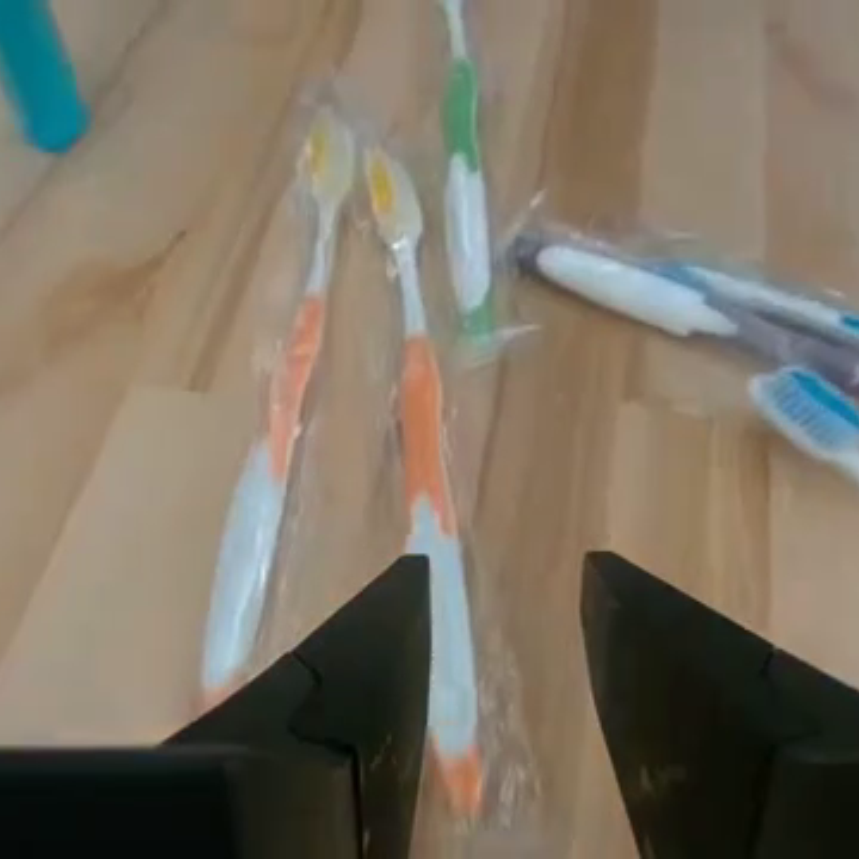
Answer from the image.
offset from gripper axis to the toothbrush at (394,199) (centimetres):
left 3 and up 4
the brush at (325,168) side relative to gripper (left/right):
left
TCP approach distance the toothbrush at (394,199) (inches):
7
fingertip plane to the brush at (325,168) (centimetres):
17
